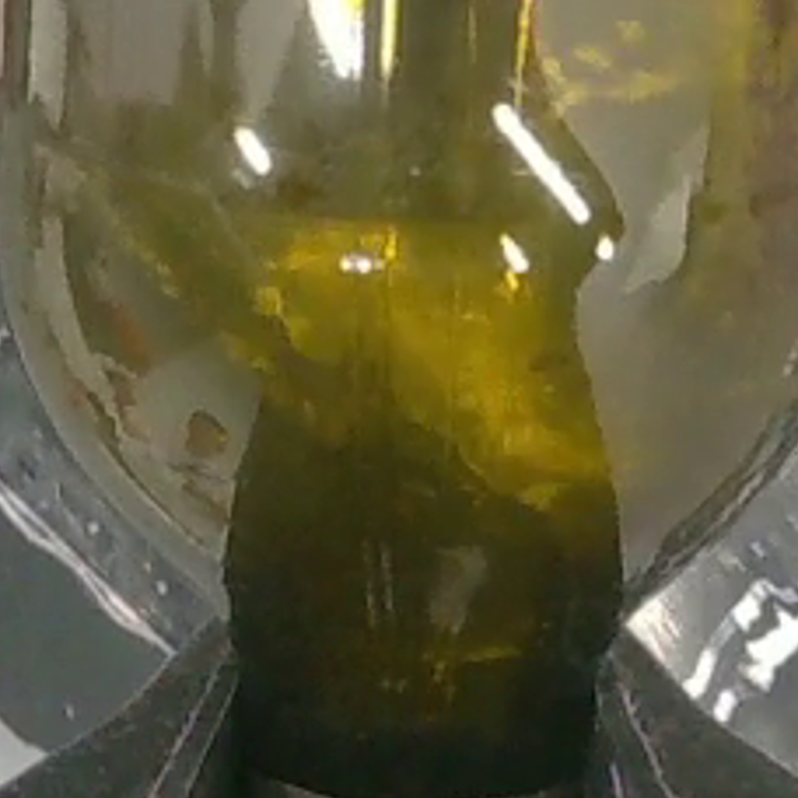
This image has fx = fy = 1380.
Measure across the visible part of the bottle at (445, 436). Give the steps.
Real size ≈ 5.9 cm
Edge pixels: (61, 424), (788, 448)
Size in the image = √((788 − 61)² + (448 − 424)²) = 727 px
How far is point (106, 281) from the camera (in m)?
0.10
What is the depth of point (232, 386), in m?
0.10
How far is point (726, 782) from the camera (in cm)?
9.5
